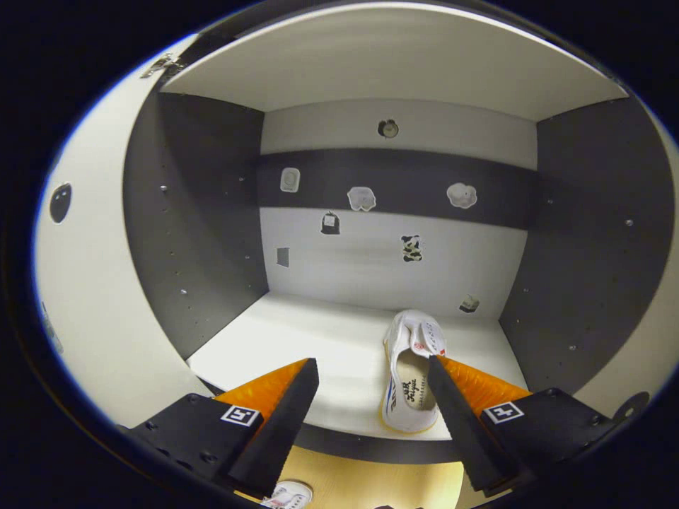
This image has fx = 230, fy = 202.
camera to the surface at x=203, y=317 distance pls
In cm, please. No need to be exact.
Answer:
About 30 centimeters
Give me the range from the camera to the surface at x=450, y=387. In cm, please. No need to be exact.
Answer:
About 9 centimeters
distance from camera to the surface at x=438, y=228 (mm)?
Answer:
About 329 millimeters
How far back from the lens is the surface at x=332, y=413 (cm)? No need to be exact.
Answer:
About 20 centimeters
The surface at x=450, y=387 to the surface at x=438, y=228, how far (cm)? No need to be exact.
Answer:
About 29 centimeters
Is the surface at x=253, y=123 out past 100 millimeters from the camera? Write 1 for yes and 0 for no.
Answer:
1
